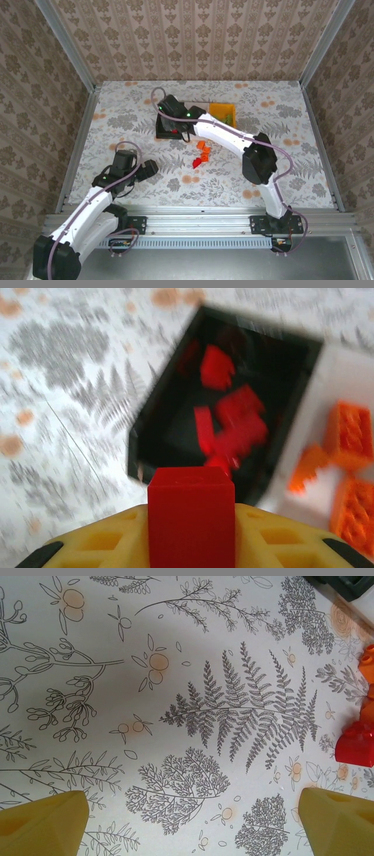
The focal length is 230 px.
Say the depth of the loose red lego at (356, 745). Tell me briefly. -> 216 mm from the camera.
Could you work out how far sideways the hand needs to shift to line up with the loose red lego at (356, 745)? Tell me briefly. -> Roughly 159 mm right.
